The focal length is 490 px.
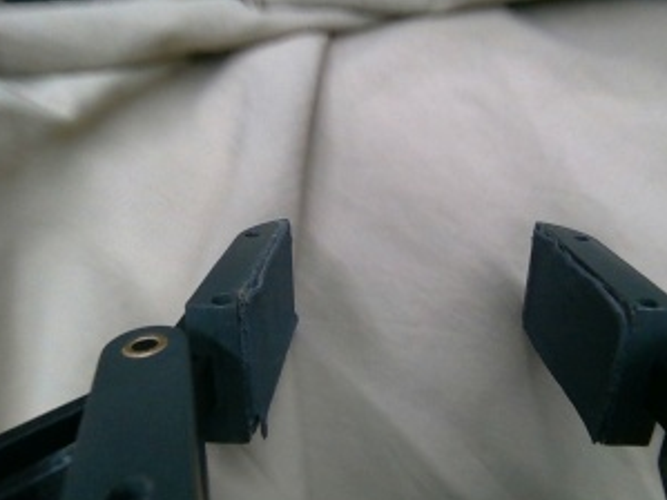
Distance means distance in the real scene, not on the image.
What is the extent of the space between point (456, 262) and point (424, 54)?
70 mm

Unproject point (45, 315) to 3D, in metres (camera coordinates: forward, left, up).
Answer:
(0.103, 0.058, -0.013)

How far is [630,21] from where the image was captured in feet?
0.528

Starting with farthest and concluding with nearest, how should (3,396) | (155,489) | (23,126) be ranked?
(23,126), (3,396), (155,489)

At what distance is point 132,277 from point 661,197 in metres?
0.117

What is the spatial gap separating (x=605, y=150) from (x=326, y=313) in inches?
3.00

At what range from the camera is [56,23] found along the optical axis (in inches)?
5.60

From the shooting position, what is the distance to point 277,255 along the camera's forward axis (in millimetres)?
80

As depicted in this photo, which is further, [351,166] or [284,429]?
[351,166]

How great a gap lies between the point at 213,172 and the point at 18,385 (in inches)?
2.32

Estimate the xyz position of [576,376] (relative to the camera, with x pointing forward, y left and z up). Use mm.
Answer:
(75, -39, -20)

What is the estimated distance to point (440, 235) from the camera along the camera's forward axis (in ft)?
0.342

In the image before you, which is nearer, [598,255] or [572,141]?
[598,255]

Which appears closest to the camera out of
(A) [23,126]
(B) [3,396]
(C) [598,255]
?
(C) [598,255]

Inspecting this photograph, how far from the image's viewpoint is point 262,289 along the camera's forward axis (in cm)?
7.1

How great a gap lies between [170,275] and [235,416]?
1.76 inches

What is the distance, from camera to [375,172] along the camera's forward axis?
122 millimetres

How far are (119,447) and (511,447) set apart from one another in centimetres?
6.6

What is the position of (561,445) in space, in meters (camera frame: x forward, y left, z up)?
(0.084, -0.041, -0.035)

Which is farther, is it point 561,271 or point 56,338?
point 56,338

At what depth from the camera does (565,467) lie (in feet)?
0.274

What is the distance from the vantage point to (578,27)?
0.164 m

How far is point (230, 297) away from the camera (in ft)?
0.214
